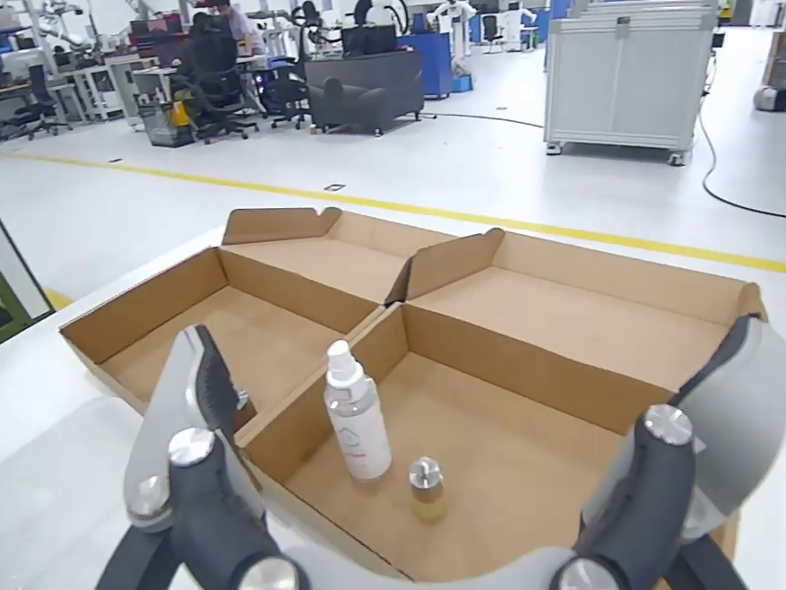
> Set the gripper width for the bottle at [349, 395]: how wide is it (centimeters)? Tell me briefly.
3.7 centimeters
